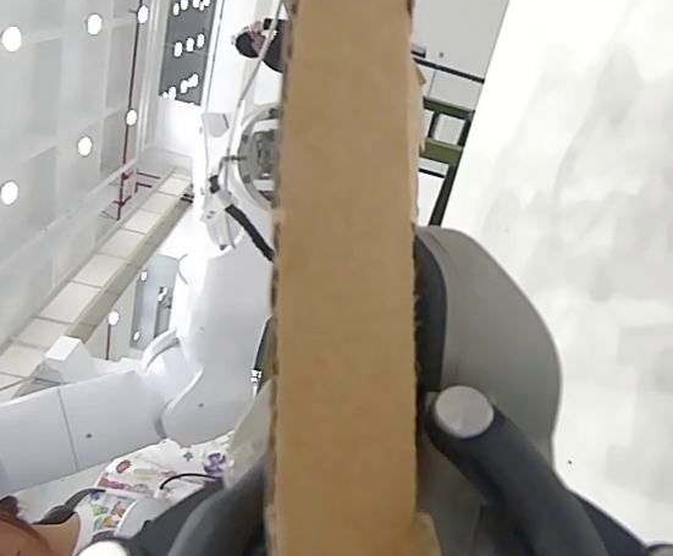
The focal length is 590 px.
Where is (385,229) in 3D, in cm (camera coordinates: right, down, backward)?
(0.6, -0.7, -8.3)

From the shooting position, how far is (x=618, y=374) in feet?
0.920

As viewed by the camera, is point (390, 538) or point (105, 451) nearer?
point (390, 538)

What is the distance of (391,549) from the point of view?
0.076m

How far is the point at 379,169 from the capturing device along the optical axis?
0.084m

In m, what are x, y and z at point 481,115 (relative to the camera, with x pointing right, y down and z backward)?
(0.150, -0.176, -0.602)

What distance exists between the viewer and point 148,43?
21.212 ft

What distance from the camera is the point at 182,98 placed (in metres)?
6.594

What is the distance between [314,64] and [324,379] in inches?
1.74

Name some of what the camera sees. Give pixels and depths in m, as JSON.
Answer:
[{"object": "carton", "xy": [343, 138], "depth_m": 0.083}]

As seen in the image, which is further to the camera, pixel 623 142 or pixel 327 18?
pixel 623 142

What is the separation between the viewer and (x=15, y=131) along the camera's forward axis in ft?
18.337

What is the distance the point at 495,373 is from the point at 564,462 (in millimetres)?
260

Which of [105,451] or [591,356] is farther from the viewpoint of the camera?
[105,451]

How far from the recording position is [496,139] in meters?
0.546

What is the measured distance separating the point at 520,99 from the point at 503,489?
0.480 m

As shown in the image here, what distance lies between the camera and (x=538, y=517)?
0.071m

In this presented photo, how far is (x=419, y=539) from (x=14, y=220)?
21.980 ft
